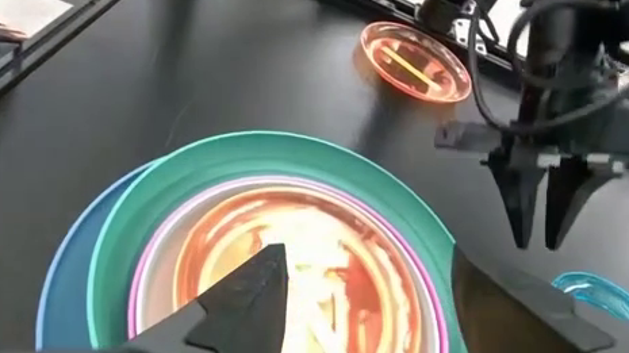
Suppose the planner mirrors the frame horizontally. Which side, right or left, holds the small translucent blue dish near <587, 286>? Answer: Left
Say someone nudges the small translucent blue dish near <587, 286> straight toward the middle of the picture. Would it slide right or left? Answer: Left
